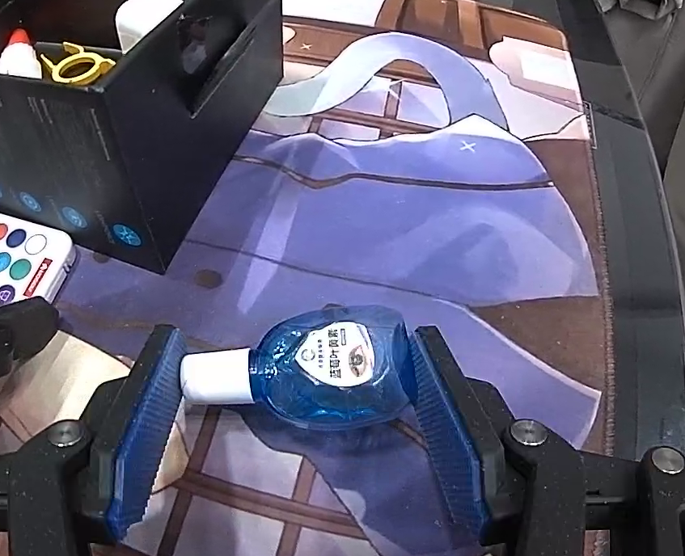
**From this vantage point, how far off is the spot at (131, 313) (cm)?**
Around 14.7 centimeters.

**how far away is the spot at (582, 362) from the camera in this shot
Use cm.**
Roughly 15.0 centimeters.

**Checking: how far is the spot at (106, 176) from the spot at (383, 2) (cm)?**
About 22.6 centimeters.

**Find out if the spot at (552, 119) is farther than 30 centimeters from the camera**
No.

